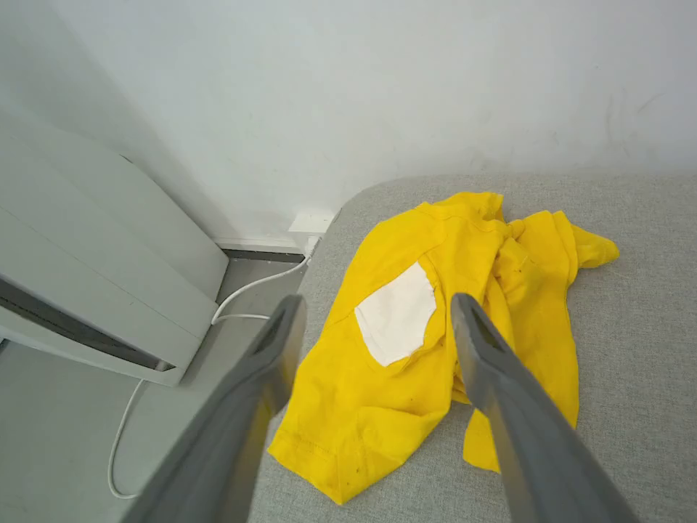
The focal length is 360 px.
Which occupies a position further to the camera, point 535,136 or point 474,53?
point 535,136

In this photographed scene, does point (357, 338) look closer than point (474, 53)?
Yes

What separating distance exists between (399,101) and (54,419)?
104.0cm

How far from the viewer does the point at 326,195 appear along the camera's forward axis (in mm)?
684

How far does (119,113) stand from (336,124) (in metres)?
0.422

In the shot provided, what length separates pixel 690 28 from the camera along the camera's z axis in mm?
284

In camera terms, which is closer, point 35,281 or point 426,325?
point 426,325

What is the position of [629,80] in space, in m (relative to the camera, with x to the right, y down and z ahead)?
(0.304, -0.197, 0.342)

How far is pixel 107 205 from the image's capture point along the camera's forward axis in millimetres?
658

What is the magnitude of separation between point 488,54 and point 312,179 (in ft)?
1.200

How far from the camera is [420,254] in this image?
0.265 meters

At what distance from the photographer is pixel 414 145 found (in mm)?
518

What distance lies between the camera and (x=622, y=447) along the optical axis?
18.3 cm

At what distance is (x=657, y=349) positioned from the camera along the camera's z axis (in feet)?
0.672

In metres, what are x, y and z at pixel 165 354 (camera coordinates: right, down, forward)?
(-0.374, 0.191, 0.778)

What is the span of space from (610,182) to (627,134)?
0.450ft

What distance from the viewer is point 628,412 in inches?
7.52
